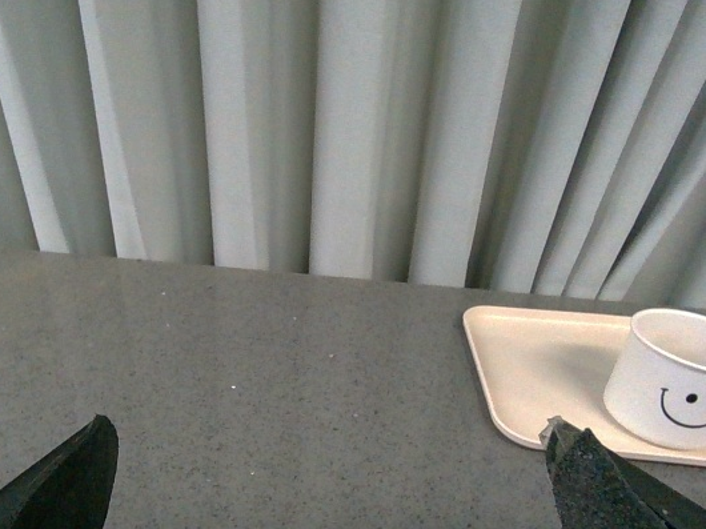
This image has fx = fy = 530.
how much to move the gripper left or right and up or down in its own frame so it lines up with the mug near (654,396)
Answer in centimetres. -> Right: 28.8 centimetres / down: 18.6 centimetres
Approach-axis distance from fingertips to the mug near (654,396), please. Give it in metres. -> 0.253 metres
